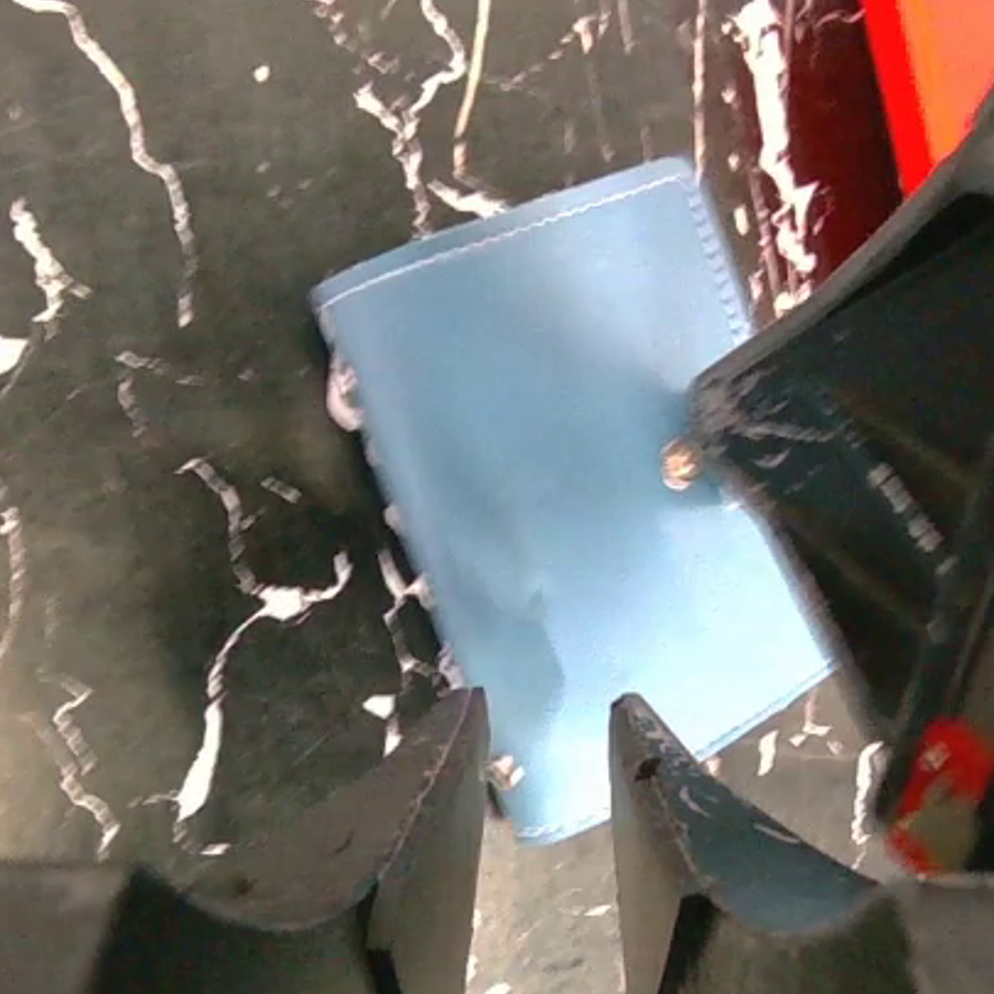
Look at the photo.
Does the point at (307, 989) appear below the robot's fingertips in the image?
yes

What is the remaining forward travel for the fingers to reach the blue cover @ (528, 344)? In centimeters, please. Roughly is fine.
6 centimeters

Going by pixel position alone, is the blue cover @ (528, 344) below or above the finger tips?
above

